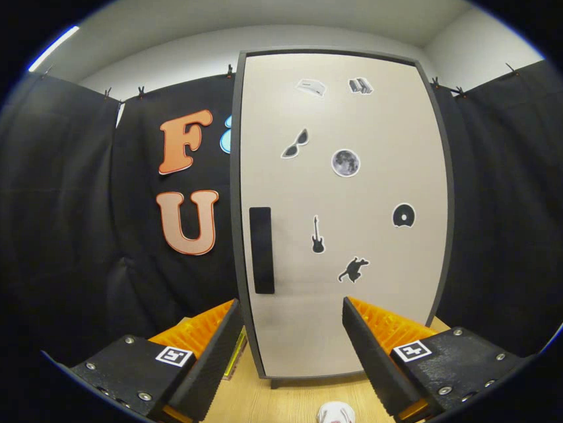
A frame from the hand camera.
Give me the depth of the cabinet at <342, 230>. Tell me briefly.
Looking through the camera, the cabinet at <342, 230> is about 31 centimetres away.

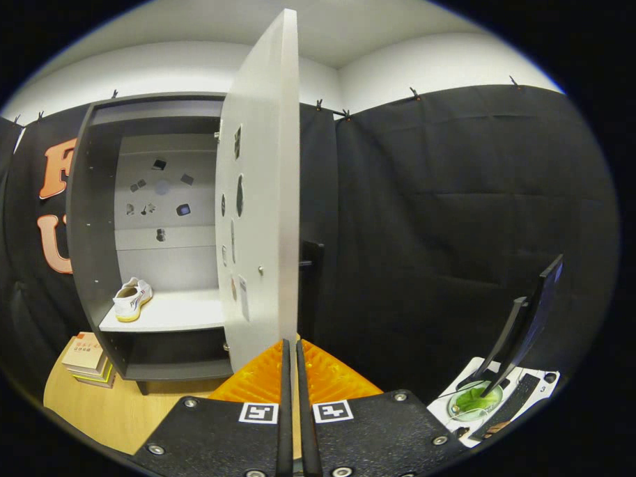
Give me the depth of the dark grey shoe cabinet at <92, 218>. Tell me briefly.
Looking through the camera, the dark grey shoe cabinet at <92, 218> is about 34 centimetres away.

